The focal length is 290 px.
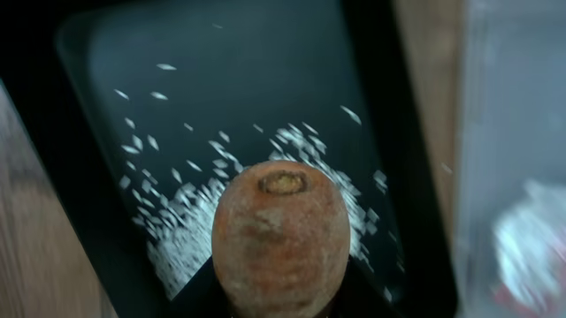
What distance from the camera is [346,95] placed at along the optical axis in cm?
19.7

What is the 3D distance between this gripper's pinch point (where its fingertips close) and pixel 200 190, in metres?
0.100

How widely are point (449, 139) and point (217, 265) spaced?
0.214m

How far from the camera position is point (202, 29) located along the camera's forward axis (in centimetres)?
17.1

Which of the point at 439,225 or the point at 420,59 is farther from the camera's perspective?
the point at 420,59

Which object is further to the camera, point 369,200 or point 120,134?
point 369,200

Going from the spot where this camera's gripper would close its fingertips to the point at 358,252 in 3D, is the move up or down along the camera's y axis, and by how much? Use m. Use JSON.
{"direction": "down", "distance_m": 0.035}

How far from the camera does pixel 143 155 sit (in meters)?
0.170

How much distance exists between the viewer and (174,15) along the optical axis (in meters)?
0.167

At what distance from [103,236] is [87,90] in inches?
3.26

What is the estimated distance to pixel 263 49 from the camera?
0.593 feet

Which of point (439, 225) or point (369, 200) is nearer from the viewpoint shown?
point (439, 225)

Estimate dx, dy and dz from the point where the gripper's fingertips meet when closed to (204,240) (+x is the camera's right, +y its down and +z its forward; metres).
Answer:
(-0.050, 0.018, 0.089)

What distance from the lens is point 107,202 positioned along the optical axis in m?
0.166

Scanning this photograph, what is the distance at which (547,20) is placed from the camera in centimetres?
23.4

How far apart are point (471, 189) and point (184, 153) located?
0.724ft

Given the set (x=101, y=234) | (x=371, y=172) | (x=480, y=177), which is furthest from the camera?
(x=480, y=177)

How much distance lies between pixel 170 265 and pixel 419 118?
0.661ft

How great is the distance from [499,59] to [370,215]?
0.164 metres

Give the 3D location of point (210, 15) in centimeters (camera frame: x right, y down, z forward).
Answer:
(-4.4, -8.7, 17.1)

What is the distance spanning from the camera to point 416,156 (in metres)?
0.207

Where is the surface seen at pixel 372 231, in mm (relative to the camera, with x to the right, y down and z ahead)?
(66, 53, 213)

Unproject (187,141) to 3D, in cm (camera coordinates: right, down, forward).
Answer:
(-5.9, -1.1, 17.5)

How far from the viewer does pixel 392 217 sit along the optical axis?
0.705 feet

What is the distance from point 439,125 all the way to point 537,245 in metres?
0.115

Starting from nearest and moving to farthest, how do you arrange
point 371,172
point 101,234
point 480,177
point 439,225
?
point 101,234
point 439,225
point 371,172
point 480,177

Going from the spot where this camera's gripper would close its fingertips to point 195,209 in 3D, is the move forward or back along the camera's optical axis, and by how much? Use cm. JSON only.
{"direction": "forward", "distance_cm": 8.5}
